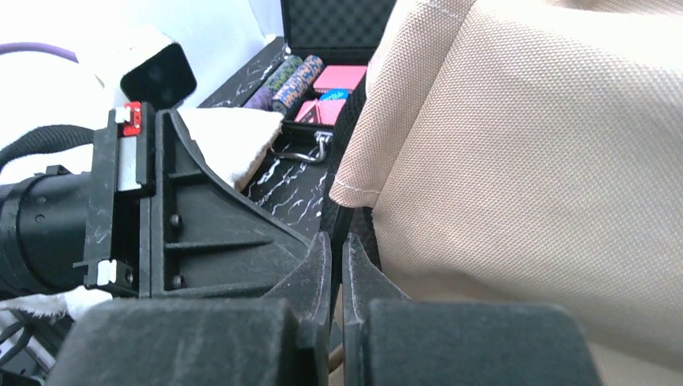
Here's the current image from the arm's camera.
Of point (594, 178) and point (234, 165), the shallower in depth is point (594, 178).
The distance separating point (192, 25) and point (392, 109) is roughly 771 mm.
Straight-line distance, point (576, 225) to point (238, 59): 883 mm.
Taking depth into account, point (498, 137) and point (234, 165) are 390 mm apart.
